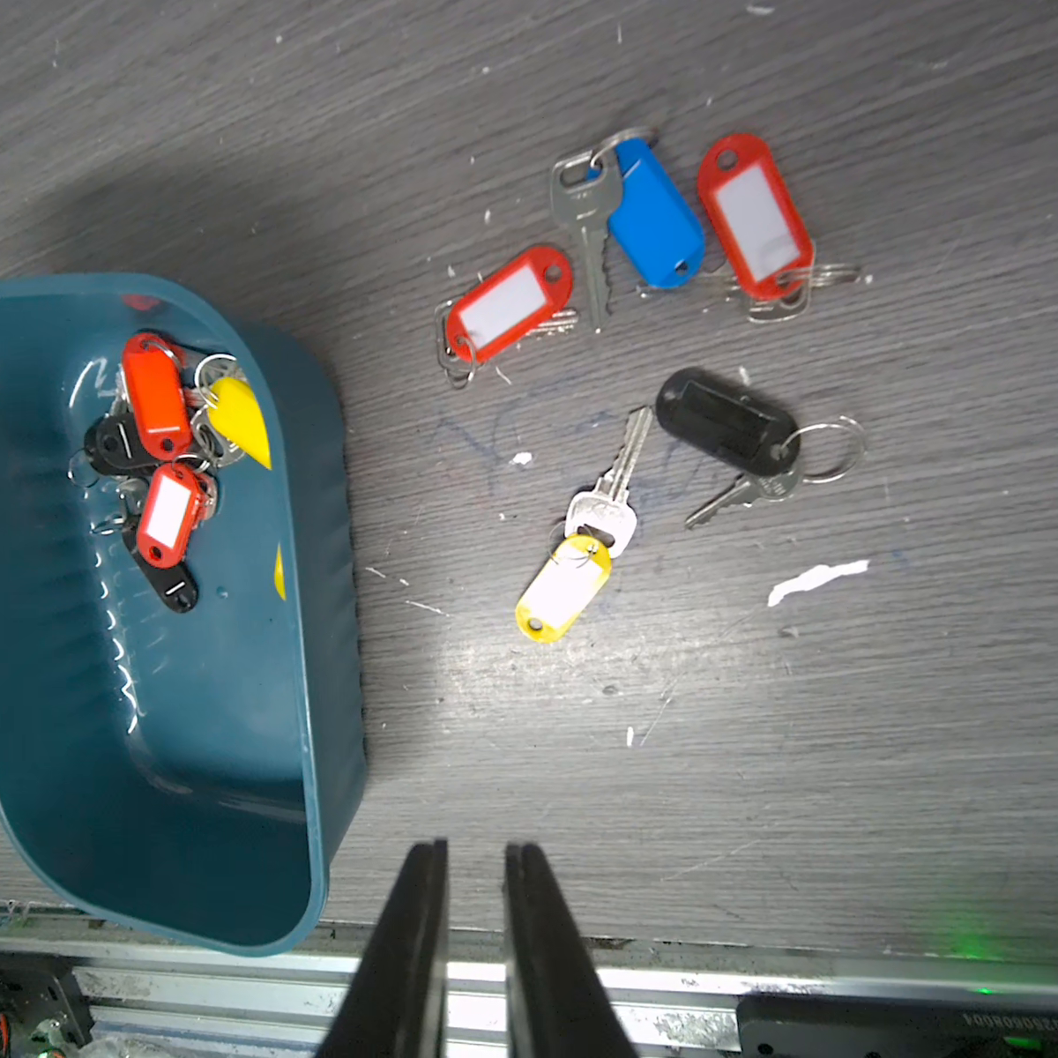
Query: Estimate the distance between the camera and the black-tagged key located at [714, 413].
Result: Around 203 millimeters.
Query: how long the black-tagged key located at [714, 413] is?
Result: Somewhere around 50 millimeters.
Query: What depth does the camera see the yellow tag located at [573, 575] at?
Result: The depth is 230 millimeters.
